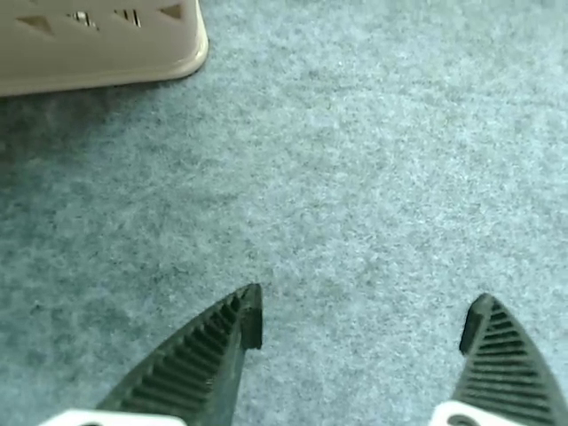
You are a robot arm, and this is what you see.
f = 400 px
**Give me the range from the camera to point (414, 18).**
20.9 cm

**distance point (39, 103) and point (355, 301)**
15.4 cm

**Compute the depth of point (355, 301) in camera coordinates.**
16.4 cm

